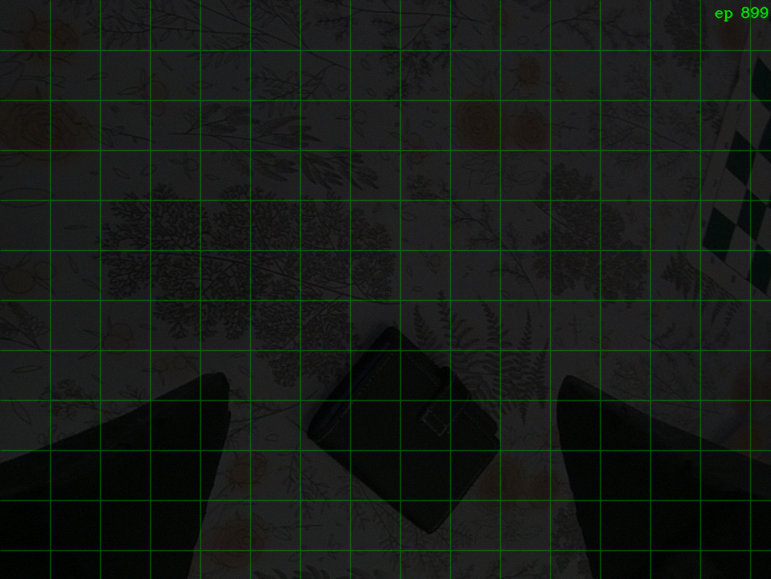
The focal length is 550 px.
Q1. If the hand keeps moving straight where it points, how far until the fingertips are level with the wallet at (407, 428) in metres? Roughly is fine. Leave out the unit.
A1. 0.07

